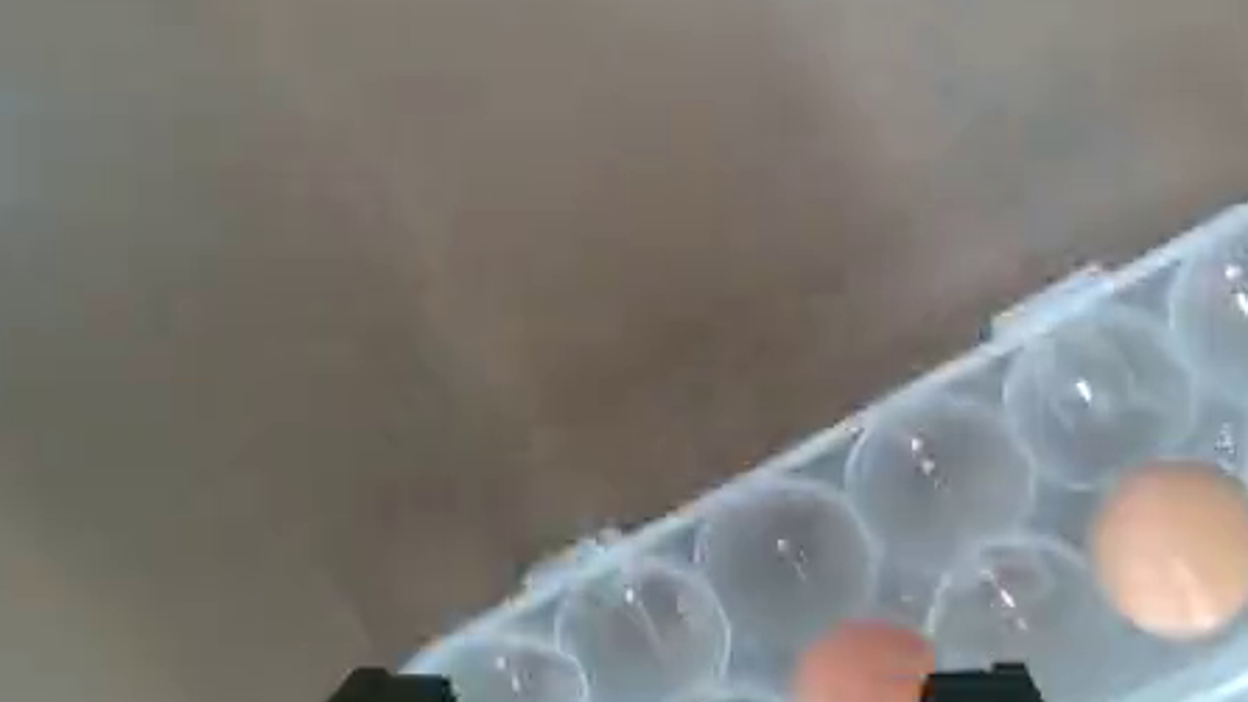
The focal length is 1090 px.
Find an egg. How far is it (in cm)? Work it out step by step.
Pixel: (1176, 535)
Endpoints: (1118, 609), (1241, 486)
Span in the image = √((1241 - 1118)² + (609 - 486)²) = 174 px
True span ≈ 4.5 cm
Distance = focal length · true span / span in the image = 1090 · 4.5 / 174 = 28.2 cm
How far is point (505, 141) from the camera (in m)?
0.300
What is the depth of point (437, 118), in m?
0.300
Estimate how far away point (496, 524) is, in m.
0.330
